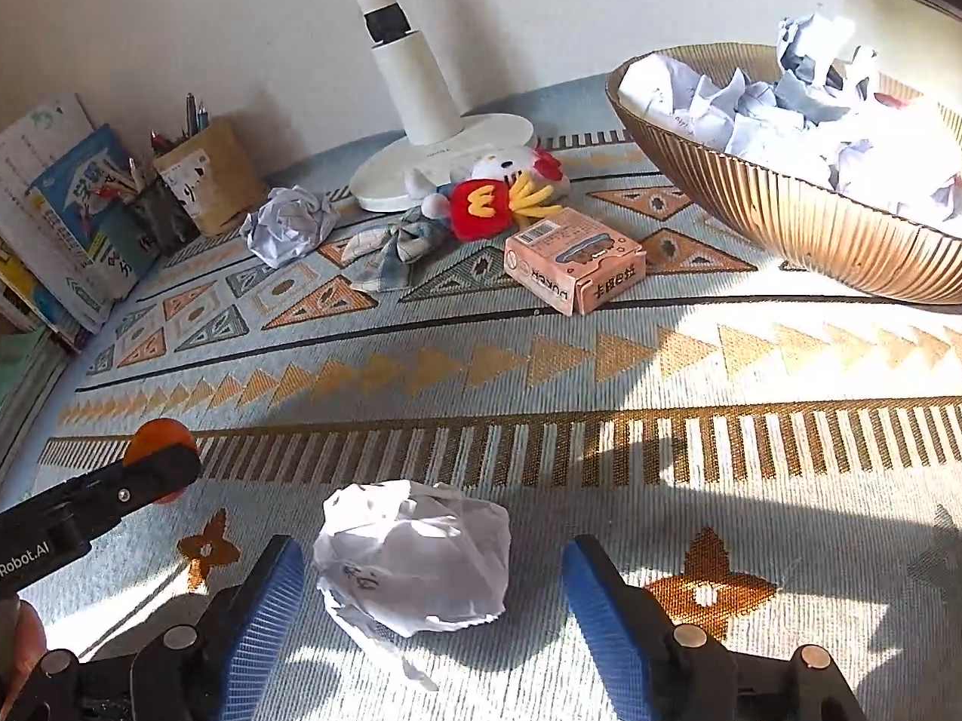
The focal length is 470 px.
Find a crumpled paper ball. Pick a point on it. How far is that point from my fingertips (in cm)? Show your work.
Where the fingertips would meet: at (433, 550), depth ≈ 12.9 cm
Crumpled paper ball: at (417, 556), depth ≈ 11.0 cm
Forward = object depth − fingertip depth = 11.0 − 12.9 = -1.9 cm
Right of the fingertips ≈ -0.4 cm
Down from the fingertips ≈ -0.4 cm
Straight-line distance = √(forward² + right² + down²) = √((-1.9)² + (-0.4)² + (-0.4)²) = 2.0 cm
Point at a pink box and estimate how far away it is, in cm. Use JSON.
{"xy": [576, 262], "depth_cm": 18.7}
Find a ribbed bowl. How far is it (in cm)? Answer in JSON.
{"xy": [802, 220], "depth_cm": 10.8}
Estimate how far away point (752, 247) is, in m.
0.183
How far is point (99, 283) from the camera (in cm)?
46.6
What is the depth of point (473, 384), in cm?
19.5
